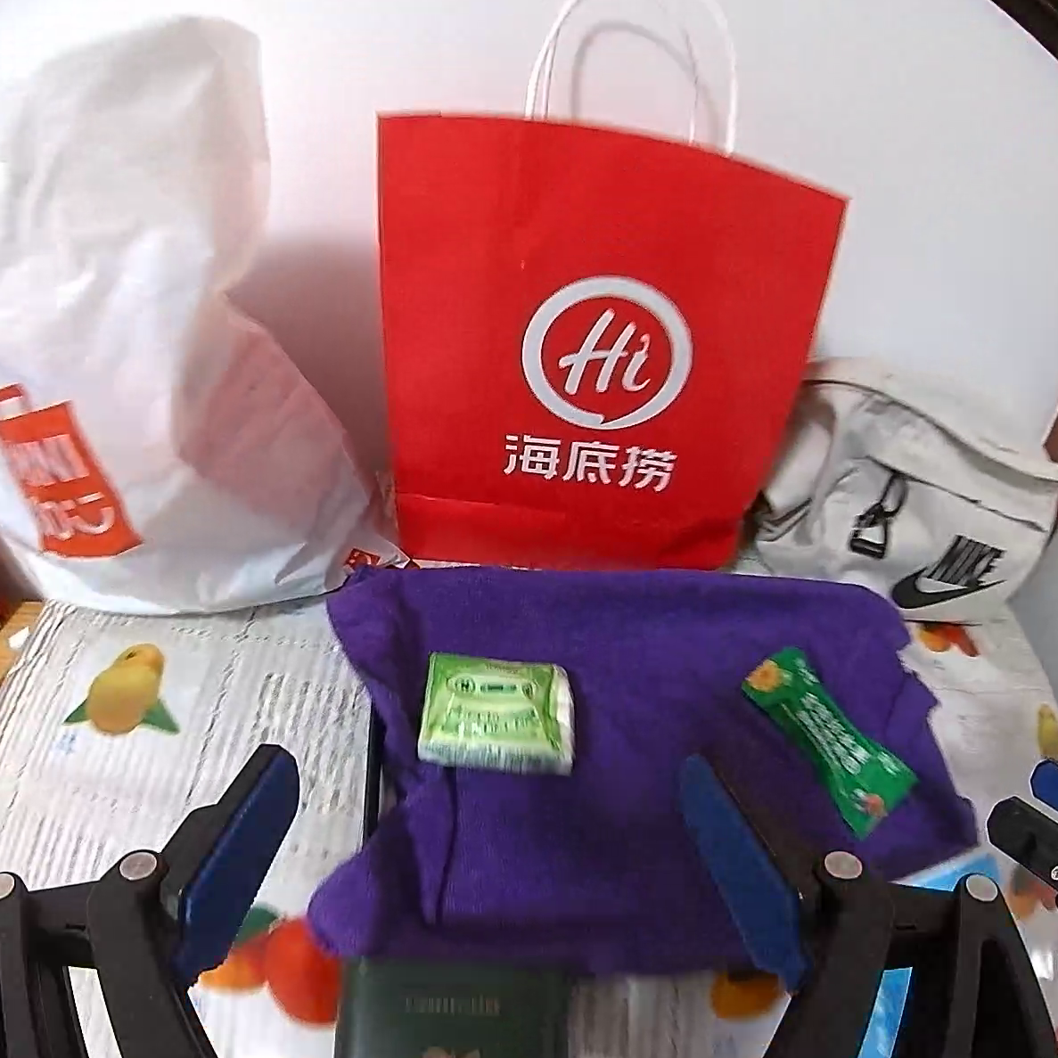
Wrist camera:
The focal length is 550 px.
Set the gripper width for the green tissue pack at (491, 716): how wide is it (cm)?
about 7.1 cm
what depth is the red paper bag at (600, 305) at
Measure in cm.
about 22.8 cm
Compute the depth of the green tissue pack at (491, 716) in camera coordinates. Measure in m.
about 0.252 m
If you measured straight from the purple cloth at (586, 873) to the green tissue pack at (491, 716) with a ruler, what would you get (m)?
about 0.088 m
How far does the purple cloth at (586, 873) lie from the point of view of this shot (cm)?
about 23.2 cm
